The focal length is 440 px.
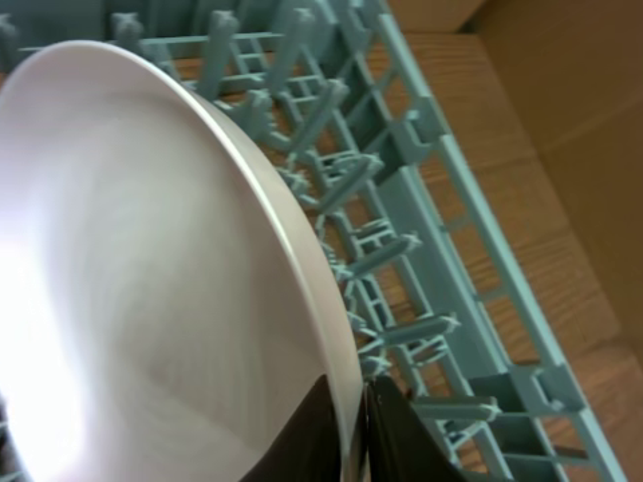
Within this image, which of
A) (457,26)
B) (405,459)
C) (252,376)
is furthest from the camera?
(457,26)

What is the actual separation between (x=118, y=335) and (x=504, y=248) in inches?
8.51

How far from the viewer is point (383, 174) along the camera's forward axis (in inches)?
13.10

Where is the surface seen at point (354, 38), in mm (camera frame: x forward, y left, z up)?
(320, -25, 151)

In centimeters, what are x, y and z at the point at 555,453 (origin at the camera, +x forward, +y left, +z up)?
(27.0, -15.2, -13.8)

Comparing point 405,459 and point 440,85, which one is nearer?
point 405,459

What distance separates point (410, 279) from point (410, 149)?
0.325 ft

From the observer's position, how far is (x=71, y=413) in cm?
17.5

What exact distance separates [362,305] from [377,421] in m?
0.235

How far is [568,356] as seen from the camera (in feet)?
1.281

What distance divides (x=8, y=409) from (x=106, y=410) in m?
0.041

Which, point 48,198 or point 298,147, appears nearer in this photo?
point 48,198

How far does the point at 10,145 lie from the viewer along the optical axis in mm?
146

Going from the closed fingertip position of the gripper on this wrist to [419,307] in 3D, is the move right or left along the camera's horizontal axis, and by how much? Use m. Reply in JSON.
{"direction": "right", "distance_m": 0.070}

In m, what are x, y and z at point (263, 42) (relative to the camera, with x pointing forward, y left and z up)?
(0.348, 0.046, 0.158)

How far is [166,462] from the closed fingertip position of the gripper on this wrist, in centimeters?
9.5

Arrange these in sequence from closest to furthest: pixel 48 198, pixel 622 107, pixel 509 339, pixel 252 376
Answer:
pixel 252 376 < pixel 48 198 < pixel 509 339 < pixel 622 107

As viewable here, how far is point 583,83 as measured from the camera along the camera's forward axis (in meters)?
0.409

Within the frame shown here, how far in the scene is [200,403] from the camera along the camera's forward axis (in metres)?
0.142

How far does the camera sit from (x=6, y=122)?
0.140m

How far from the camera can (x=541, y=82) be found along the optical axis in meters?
0.446

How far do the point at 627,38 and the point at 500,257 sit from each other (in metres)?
0.275

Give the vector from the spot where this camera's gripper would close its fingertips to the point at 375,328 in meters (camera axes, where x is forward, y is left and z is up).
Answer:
(0.207, -0.031, -0.027)

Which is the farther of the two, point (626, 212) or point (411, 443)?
point (626, 212)

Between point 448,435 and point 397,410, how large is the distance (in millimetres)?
254

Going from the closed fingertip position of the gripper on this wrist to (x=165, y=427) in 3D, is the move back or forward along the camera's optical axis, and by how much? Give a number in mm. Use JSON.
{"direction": "forward", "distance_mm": 59}

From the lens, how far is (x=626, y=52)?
0.371 meters
